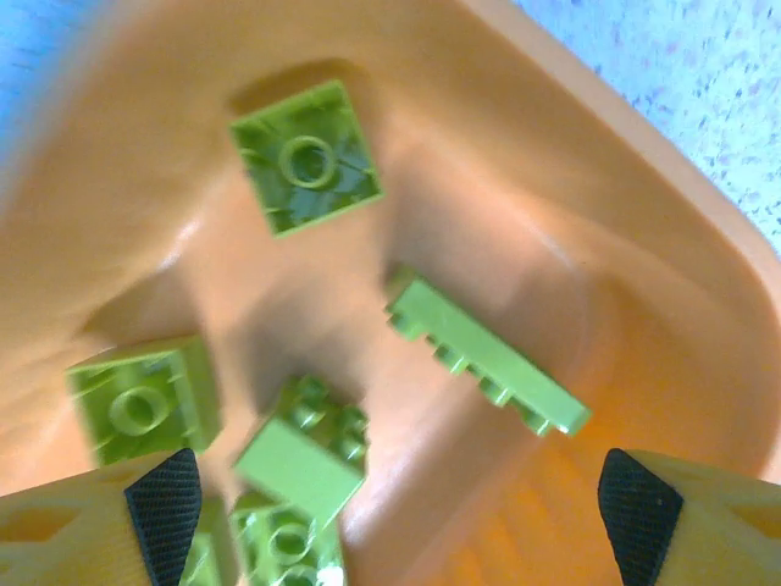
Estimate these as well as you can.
1. Would the tool's pointing direction hit within 0.05 m of the orange tray at (659, 208)? (Y/N)
N
2. Would the tool's pointing direction hit within 0.03 m of the green legos at (305, 159)? (Y/N)
N
3. Determine if the end effector, advanced 0.02 m along its pointing direction, would still be short of the green legos at (305, 159). (Y/N)
Y
4. Measured only along the gripper's pointing direction, how far away from the fingertips is the orange tray at (659, 208) (metres)? Digits only.
0.028
